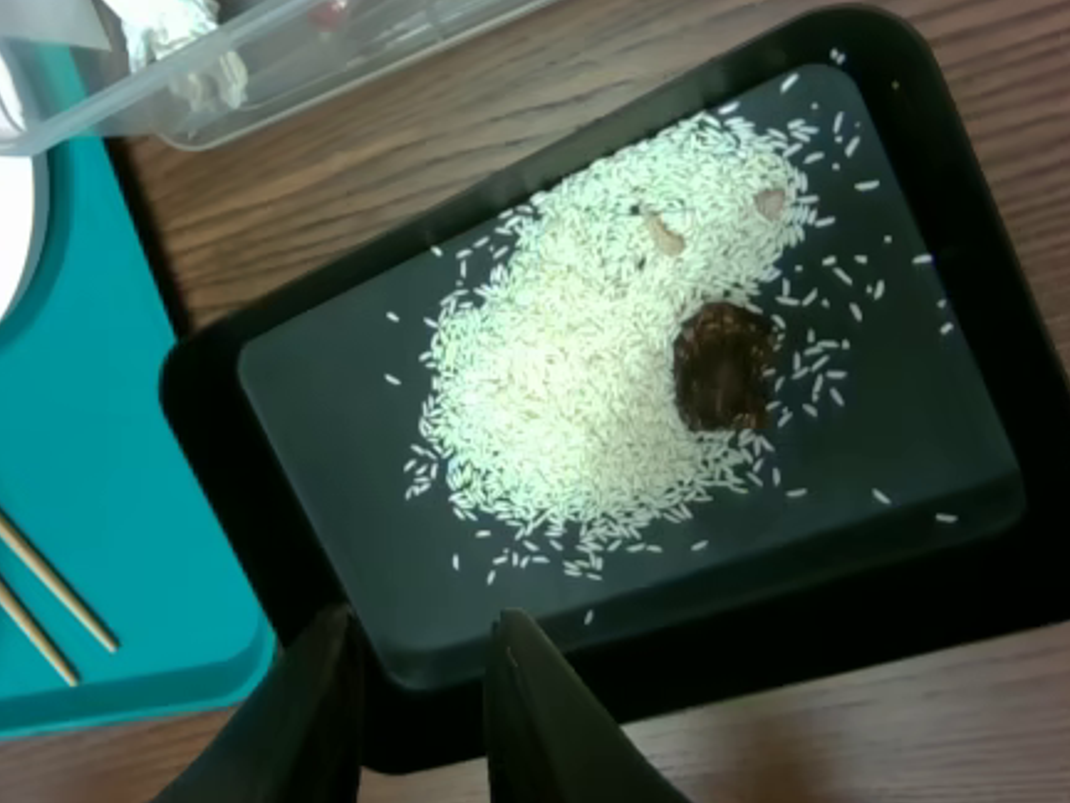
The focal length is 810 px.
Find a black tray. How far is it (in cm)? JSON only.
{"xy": [835, 586], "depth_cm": 27.8}
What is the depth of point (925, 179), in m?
0.241
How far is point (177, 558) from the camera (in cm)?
36.5
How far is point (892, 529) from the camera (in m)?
0.270
